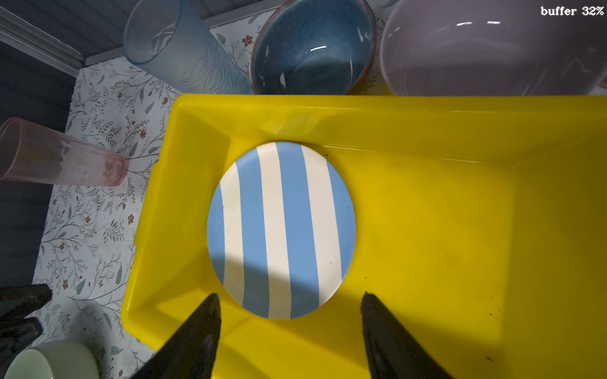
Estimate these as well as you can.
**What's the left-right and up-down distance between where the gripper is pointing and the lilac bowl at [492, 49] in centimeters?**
21.5 cm right; 10.6 cm up

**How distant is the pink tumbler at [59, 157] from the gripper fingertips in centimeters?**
approx. 42.3 cm

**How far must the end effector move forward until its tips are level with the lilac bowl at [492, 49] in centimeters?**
approx. 19.7 cm

